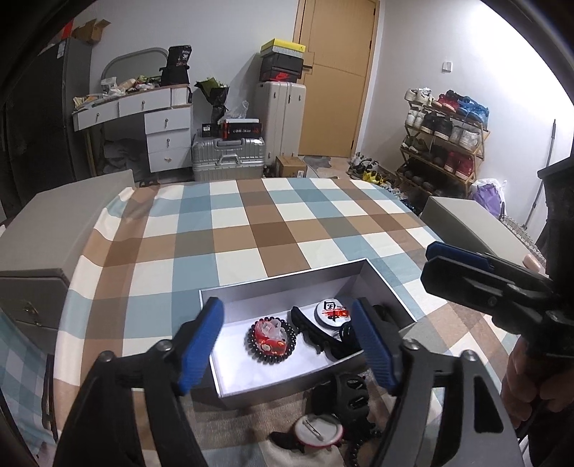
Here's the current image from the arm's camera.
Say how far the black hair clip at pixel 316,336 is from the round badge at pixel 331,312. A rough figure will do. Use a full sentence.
Taking depth into account, the black hair clip at pixel 316,336 and the round badge at pixel 331,312 are 4 centimeters apart.
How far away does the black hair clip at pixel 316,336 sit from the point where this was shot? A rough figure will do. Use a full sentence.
The distance between the lens and the black hair clip at pixel 316,336 is 21 centimeters.
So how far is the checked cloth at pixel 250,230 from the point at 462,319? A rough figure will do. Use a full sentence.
The Euclidean distance from the checked cloth at pixel 250,230 to the point at 462,319 measures 38 centimeters.
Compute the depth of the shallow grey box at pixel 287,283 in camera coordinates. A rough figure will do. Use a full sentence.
The shallow grey box at pixel 287,283 is at a depth of 21 centimeters.
